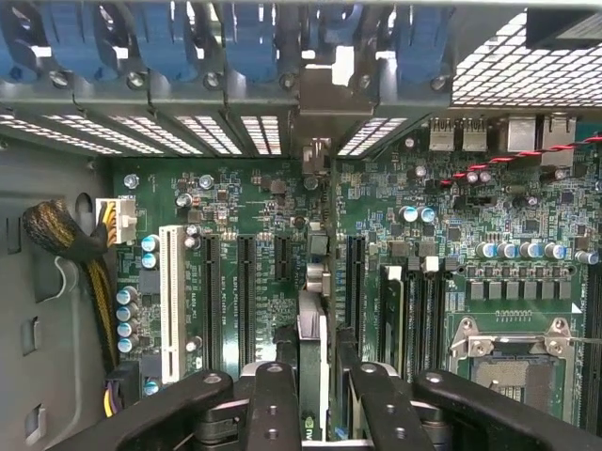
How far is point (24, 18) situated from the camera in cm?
8.7

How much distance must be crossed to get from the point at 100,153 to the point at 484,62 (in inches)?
6.86

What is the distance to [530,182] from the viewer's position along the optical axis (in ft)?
0.698

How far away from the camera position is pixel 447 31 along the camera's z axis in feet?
0.271

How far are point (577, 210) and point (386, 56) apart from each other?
0.184 metres

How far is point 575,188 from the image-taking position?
0.214 meters

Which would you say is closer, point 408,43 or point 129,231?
point 408,43

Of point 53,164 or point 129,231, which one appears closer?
point 53,164

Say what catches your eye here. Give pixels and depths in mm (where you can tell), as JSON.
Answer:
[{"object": "white connector", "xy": [123, 221], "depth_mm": 189}, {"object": "gpu", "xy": [312, 329]}, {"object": "metal processor socket", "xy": [513, 343], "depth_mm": 215}]

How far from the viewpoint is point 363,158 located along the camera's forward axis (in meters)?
0.208

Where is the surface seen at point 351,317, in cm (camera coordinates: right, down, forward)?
(2.9, 5.0, 21.2)

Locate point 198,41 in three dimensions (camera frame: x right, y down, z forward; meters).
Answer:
(-0.026, -0.048, 0.093)

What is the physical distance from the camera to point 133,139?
0.152m

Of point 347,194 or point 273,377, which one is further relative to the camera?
point 347,194

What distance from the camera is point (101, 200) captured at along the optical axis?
18.3 centimetres

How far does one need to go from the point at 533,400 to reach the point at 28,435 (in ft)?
0.854

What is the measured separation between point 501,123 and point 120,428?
20.3 centimetres

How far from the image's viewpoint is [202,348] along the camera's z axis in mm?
210
